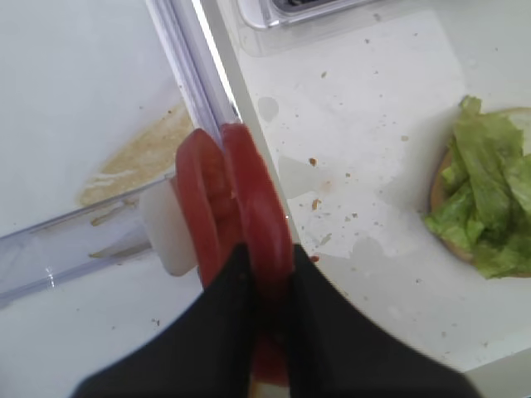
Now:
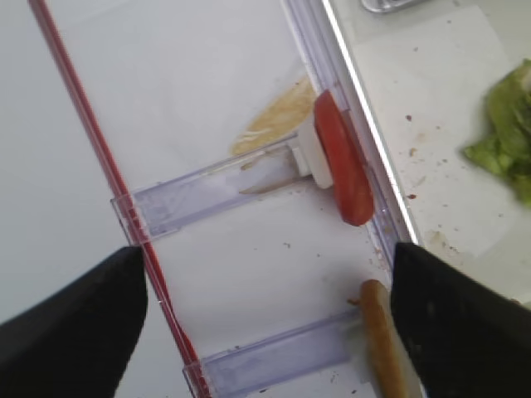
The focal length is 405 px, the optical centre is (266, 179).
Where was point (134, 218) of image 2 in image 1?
out of view
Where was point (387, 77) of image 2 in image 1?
[285, 109]
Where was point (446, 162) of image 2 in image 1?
[356, 217]
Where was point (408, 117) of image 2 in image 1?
[312, 160]
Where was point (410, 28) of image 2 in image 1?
[314, 48]
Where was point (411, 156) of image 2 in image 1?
[314, 209]
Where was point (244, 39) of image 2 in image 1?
[92, 48]
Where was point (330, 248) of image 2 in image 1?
hidden
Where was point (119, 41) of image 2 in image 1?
out of view
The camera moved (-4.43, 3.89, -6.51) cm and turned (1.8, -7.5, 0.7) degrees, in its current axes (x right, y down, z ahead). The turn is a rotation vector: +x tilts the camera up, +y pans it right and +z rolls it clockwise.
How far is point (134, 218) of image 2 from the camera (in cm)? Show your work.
Match in image 1: out of view, so can't triangulate
Depth ≈ 30.0 cm
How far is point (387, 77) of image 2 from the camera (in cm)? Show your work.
Match in image 1: (285, 109)
Lens distortion: small
With the camera's turn undone = (285, 109) rotated by (-1.8, 7.5, -0.7) degrees = (338, 121)
Disparity in x = 338 - 387 = -49 px
Pixels from centre = 338 - 266 = 72 px
Depth = (focal length * move right - pixels from centre * move ahead) / disparity = (405 * (-4.43) - 72 * (-6.51)) / (-49) = (-1794.15 - (-468.72)) / (-49) = -1325.43 / (-49) = 27.0 cm
